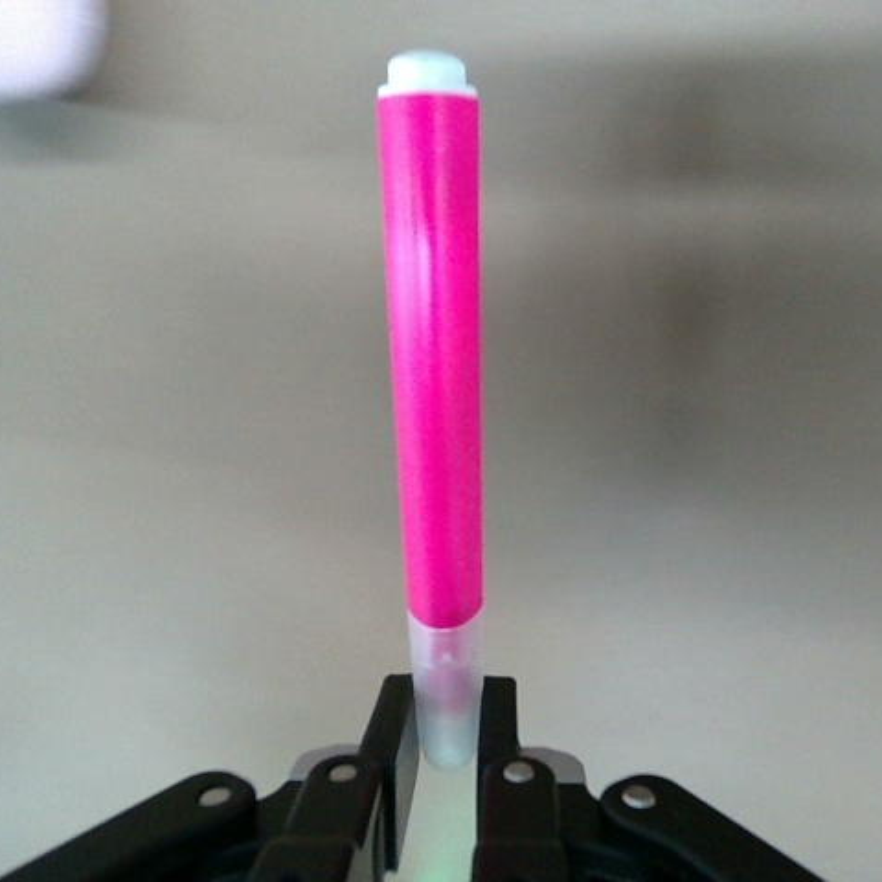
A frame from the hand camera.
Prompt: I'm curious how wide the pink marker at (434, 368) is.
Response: 1.4 cm

